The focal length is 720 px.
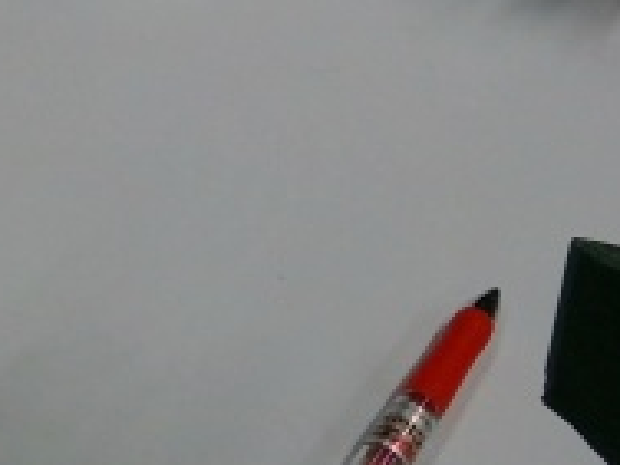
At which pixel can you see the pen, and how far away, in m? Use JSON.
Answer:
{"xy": [377, 463], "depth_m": 0.171}

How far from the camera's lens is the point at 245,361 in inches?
7.70

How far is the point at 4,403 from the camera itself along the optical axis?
169 mm

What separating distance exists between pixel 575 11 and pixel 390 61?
138 mm

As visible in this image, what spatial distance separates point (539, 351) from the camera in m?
0.224

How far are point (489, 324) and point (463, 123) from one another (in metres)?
0.116

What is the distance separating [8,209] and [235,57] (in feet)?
0.428

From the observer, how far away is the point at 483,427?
200 mm

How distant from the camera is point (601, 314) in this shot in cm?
9.4

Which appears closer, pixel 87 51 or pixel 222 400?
pixel 222 400

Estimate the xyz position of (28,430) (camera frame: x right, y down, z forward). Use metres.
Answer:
(-0.068, 0.048, 0.166)

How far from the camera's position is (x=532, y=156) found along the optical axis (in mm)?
298

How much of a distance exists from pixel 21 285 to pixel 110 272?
0.026 metres

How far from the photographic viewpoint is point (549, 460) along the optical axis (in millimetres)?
197

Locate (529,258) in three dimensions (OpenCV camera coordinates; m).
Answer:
(0.071, 0.009, 0.253)

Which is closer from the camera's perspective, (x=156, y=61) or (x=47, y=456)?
(x=47, y=456)

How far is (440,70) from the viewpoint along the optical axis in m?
0.333

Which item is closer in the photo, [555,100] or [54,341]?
[54,341]
